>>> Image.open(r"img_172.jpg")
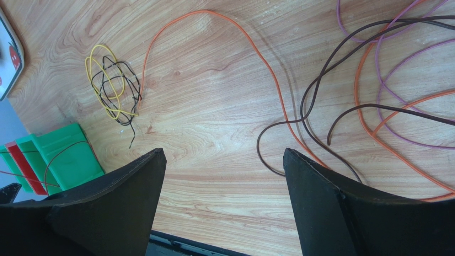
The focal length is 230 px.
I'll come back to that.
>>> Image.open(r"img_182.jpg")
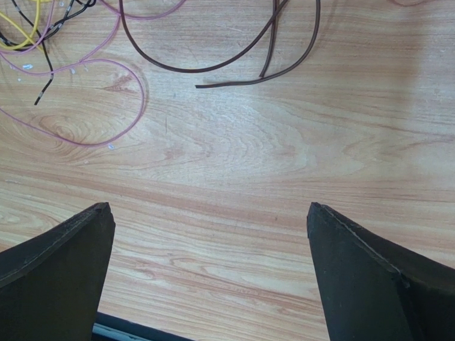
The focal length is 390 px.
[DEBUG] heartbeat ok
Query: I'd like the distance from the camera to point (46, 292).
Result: Roughly 8.9 cm.
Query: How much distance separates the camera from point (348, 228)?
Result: Roughly 11.3 cm.
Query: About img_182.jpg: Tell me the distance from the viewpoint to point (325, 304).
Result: Roughly 12.7 cm.
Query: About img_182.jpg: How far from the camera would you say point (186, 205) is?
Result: Roughly 25.8 cm.
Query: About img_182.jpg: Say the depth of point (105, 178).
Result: Roughly 27.3 cm.
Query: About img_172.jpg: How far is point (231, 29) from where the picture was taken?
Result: Roughly 20.1 cm.
